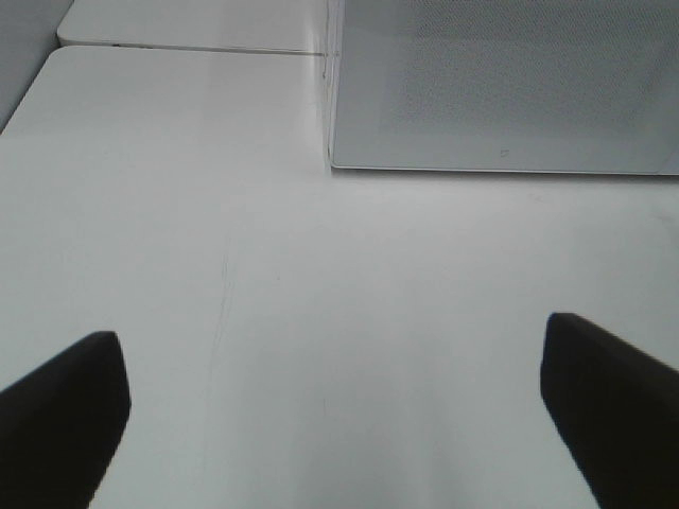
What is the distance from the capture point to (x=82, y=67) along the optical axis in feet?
2.213

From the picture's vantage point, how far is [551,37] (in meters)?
0.448

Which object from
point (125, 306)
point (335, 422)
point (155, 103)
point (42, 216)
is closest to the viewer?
point (335, 422)

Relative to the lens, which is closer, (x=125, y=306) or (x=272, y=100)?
(x=125, y=306)

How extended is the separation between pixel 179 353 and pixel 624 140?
1.537 feet

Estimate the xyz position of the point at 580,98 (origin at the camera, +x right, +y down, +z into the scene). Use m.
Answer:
(0.227, -0.125, 0.494)

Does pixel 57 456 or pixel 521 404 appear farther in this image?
pixel 521 404

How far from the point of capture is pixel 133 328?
1.377 ft

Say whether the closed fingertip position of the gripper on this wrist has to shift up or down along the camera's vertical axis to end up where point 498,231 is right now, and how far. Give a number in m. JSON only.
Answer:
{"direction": "up", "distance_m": 0.031}

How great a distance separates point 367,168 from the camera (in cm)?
54.8

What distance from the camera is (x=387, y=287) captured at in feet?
1.512

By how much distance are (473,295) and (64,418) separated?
0.403 m

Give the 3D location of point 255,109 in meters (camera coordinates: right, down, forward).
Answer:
(-0.099, -0.147, 0.633)

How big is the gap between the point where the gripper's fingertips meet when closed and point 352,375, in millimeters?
292

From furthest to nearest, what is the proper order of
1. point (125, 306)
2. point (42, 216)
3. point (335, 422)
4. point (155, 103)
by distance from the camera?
point (155, 103), point (42, 216), point (125, 306), point (335, 422)

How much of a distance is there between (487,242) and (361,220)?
0.123m

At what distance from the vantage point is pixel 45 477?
9.0 cm

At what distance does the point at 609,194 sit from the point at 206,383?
1.471ft

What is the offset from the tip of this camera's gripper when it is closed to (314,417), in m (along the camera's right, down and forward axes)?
(-0.016, 0.102, 0.257)

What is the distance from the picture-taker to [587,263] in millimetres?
492

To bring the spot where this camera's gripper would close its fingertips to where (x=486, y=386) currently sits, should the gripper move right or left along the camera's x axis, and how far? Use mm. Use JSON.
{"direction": "right", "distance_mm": 114}

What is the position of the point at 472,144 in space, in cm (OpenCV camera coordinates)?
(13.7, -8.8, 53.1)

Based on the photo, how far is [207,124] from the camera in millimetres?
608

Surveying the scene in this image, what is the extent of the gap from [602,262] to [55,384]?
0.499m

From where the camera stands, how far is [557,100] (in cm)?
49.4

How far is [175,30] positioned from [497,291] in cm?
58.1

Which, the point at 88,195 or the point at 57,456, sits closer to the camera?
the point at 57,456
